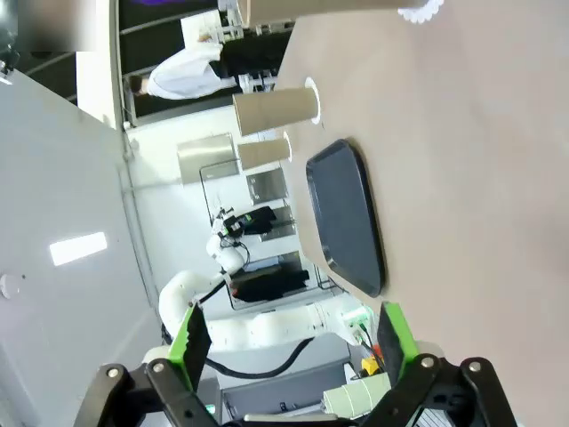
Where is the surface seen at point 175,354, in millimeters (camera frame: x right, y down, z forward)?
(-40, 47, 102)

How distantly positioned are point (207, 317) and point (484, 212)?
176.20 inches

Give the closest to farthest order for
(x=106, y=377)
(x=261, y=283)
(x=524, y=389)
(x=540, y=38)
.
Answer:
(x=106, y=377) → (x=540, y=38) → (x=524, y=389) → (x=261, y=283)

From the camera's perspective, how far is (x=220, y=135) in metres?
4.30

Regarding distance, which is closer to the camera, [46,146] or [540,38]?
[540,38]

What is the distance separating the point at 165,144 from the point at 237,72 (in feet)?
7.66

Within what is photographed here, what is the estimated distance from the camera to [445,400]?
0.09 m

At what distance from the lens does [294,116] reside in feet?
1.99

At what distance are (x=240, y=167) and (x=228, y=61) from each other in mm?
2232

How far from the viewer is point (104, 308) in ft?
9.05

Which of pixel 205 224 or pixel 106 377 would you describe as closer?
pixel 106 377

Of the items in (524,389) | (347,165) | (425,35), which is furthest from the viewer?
(347,165)

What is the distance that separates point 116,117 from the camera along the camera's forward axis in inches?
150.23

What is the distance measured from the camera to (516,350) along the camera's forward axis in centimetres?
21.0

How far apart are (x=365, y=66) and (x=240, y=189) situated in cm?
406.1

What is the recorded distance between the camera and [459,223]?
0.28m

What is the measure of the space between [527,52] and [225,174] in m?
4.33

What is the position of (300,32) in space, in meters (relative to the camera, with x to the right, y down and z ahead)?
(0.024, -0.382, 0.574)

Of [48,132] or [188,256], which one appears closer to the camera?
[48,132]

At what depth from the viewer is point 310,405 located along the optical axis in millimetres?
4719

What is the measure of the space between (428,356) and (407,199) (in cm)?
29.3

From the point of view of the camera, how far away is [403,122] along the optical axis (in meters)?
0.33

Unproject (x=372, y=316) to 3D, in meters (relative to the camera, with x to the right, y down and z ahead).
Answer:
(0.265, 0.298, 0.970)
